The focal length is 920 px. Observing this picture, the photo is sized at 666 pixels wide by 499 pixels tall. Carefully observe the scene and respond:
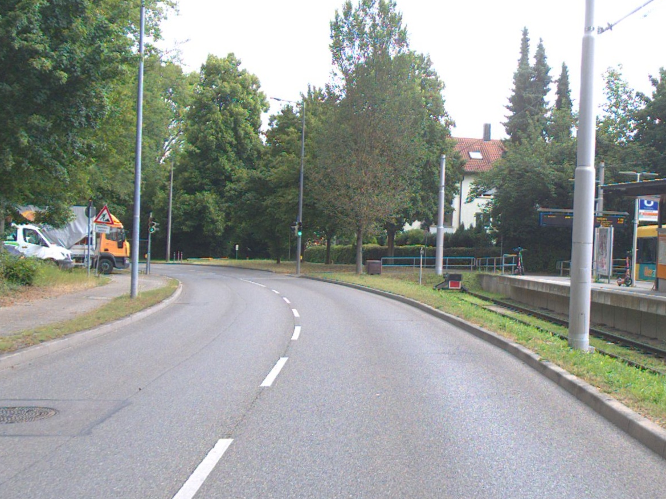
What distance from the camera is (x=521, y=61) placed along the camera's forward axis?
65679 mm

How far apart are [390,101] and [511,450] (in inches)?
1639

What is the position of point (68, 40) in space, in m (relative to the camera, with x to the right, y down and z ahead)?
(-5.59, -4.23, 19.99)

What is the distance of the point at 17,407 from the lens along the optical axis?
9.21 metres

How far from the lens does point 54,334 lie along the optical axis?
15.1 meters

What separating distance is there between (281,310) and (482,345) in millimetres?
10391

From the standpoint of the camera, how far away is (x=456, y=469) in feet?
21.8

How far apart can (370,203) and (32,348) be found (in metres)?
36.2

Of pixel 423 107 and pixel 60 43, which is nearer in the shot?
pixel 60 43

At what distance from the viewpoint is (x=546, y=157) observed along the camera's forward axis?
57551 mm

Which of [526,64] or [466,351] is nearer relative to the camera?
[466,351]

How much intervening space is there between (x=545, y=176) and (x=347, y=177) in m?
12.5

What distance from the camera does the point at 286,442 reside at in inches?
301

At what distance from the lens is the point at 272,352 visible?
1433cm

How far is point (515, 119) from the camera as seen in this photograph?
64576 millimetres

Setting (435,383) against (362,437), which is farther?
(435,383)

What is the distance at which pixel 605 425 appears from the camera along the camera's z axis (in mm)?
8295

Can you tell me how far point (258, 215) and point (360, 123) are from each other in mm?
20120

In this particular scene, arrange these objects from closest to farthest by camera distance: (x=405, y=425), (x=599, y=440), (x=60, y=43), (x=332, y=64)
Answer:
1. (x=599, y=440)
2. (x=405, y=425)
3. (x=60, y=43)
4. (x=332, y=64)

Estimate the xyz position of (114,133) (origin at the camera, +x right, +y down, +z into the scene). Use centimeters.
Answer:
(-585, -296, 2528)

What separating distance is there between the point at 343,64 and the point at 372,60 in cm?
311

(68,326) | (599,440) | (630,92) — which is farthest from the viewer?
(630,92)

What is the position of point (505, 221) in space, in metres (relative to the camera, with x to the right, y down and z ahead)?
(11.23, -1.76, 59.46)
